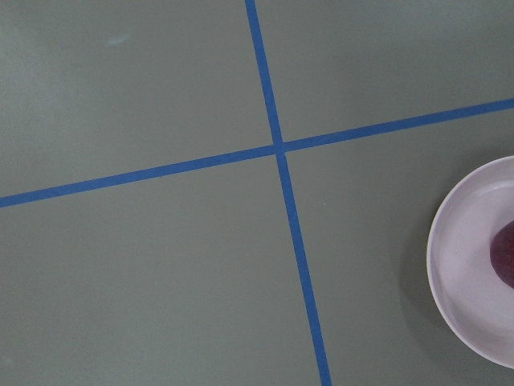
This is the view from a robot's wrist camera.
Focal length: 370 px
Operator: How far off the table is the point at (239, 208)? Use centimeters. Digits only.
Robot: 0.0
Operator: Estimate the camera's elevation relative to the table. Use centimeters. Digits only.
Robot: 36.6
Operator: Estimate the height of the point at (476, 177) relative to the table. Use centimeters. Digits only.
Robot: 2.2
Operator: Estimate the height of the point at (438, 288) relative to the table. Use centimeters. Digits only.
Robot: 1.6
